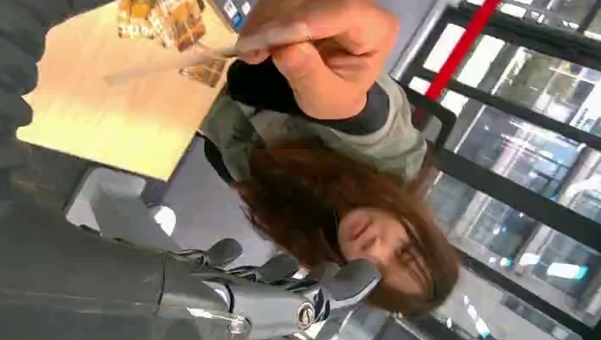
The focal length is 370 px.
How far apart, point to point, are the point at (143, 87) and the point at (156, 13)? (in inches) 3.9 inches
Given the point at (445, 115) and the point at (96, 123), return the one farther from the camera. The point at (445, 115)
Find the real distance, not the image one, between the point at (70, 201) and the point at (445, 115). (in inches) 52.8 inches
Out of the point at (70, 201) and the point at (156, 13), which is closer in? The point at (156, 13)
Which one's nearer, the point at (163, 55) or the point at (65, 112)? The point at (65, 112)
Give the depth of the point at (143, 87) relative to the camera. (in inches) 19.6 inches
